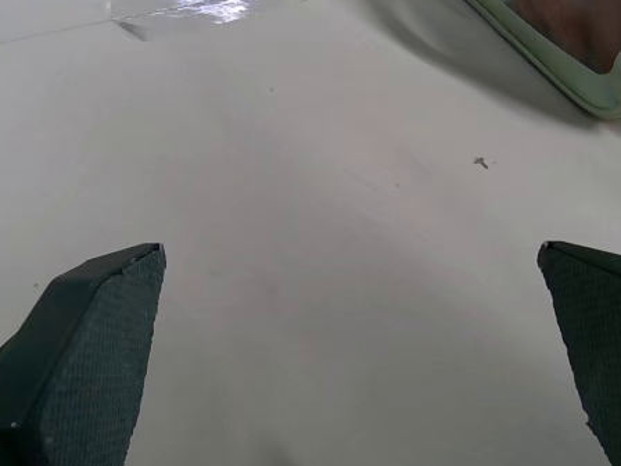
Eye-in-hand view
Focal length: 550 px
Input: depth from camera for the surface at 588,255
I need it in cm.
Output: 9.3 cm
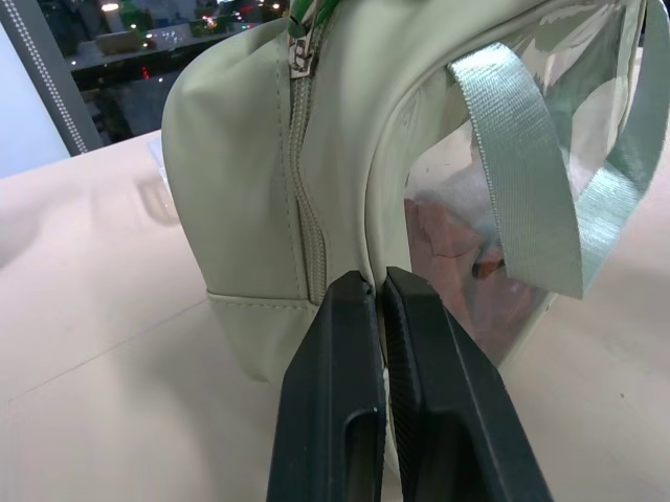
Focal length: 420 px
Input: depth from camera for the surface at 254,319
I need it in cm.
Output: 15.7 cm
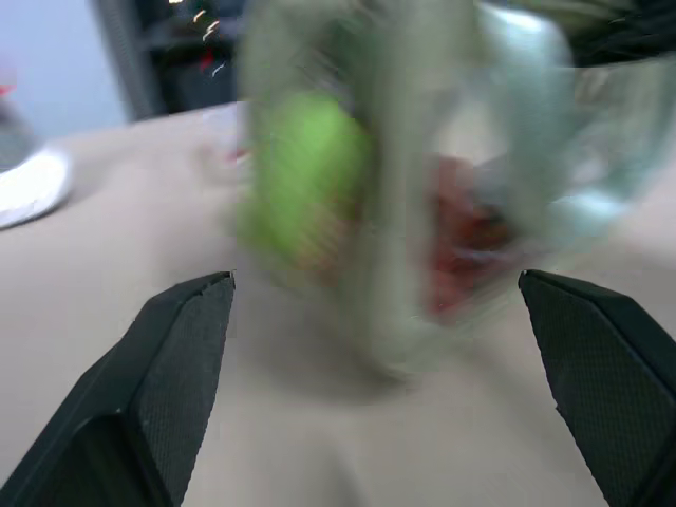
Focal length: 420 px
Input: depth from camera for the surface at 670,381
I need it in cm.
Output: 5.8 cm
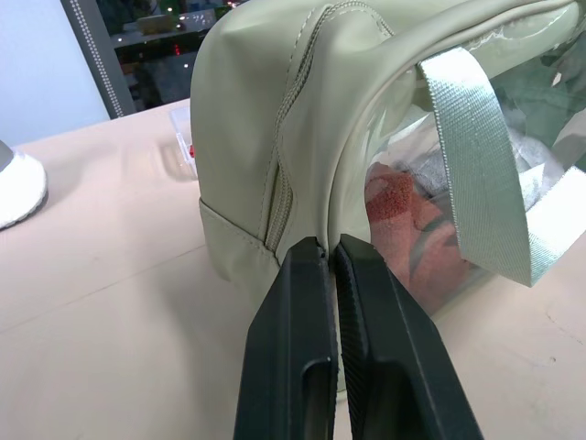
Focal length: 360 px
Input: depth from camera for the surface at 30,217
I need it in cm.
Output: 34.1 cm
